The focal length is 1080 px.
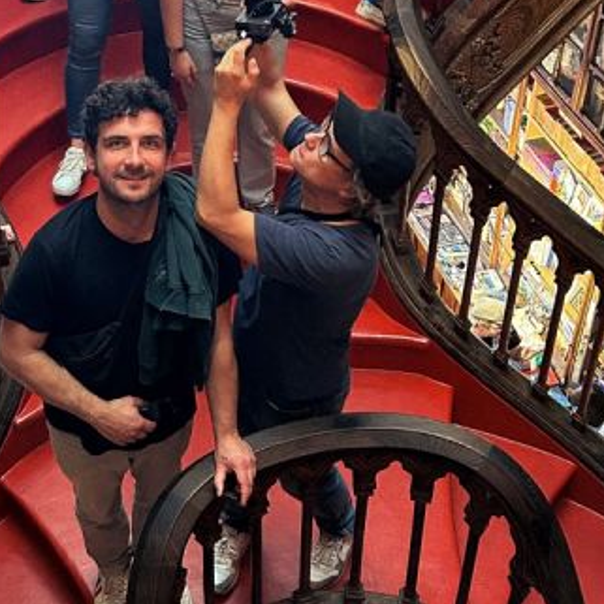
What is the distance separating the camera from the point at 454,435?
2.39m

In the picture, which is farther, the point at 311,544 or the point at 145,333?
the point at 311,544

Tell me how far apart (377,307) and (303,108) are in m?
0.83

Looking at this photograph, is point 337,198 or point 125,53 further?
point 125,53

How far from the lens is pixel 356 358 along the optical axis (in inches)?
141

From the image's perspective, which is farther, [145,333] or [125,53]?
[125,53]

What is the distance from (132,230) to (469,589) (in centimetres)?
137

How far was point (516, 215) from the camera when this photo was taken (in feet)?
10.0

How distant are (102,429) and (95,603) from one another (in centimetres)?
75

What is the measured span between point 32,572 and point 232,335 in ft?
3.64

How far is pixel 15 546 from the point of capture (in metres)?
3.17

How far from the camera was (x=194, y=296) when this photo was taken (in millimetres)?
2213

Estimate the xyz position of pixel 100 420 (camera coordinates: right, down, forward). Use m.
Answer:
(-0.44, 0.26, 2.33)

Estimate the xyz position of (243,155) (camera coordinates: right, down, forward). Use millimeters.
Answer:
(-181, -455, 3322)

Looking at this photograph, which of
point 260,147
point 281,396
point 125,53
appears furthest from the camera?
point 125,53

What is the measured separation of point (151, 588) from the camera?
2.11 metres

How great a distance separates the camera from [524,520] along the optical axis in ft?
7.75

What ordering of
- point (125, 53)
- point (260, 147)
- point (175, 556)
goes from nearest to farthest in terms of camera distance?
1. point (175, 556)
2. point (260, 147)
3. point (125, 53)

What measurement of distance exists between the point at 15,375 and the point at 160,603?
0.60 metres

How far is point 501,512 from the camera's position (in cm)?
244

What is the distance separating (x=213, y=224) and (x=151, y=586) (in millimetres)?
730

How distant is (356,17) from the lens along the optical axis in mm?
4102

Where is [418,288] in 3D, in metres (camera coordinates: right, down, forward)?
(0.37, -0.04, 3.48)
